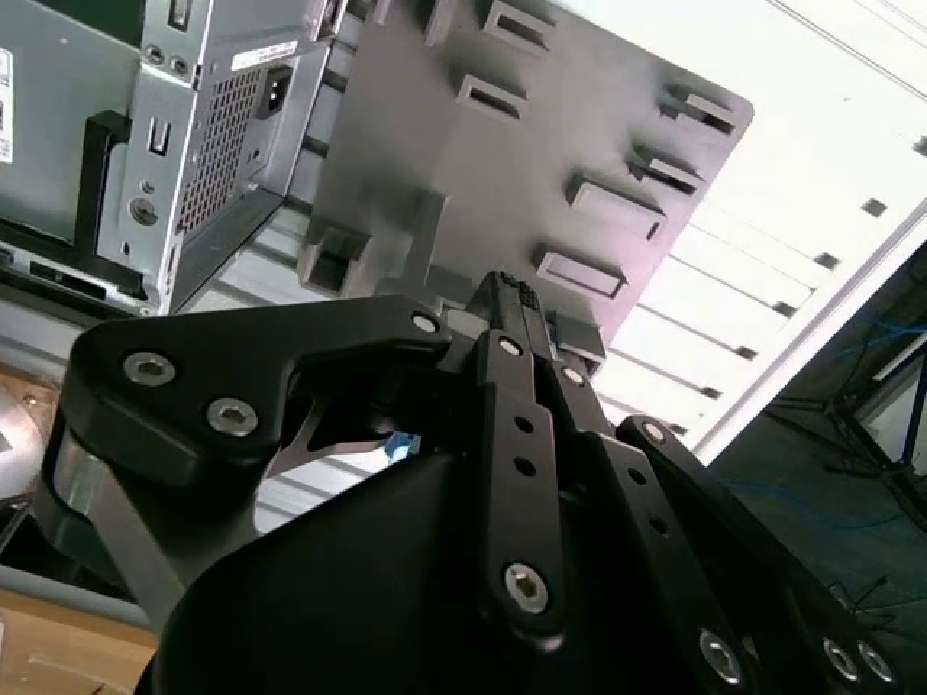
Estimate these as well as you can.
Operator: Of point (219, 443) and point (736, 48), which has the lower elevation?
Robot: It's point (736, 48).
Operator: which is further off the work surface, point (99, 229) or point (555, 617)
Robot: It's point (555, 617).
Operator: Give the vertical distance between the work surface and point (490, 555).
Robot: It's 30.5 cm up.
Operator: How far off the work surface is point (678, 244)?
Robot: It's 0.0 cm up.
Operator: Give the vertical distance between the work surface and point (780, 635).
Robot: Its height is 29.8 cm.
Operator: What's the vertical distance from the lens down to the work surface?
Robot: The camera is at 34.8 cm.
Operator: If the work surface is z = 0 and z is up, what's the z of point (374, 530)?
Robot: It's 30.0 cm up.
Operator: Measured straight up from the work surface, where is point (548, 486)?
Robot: It's 28.8 cm up.
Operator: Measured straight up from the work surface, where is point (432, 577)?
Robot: It's 30.4 cm up.
